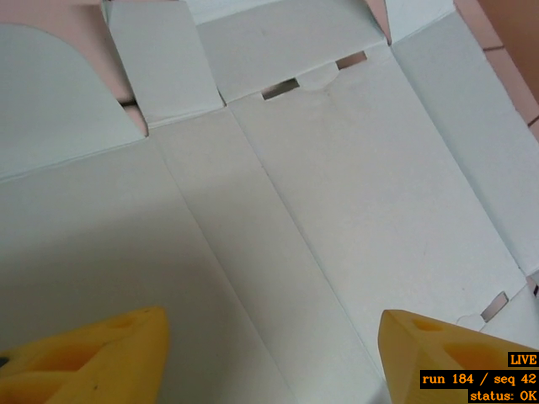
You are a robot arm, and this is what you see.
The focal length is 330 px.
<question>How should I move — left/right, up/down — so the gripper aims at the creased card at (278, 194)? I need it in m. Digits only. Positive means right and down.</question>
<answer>[0.003, -0.013]</answer>
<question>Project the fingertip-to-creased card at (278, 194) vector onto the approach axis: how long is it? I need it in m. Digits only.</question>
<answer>0.059</answer>
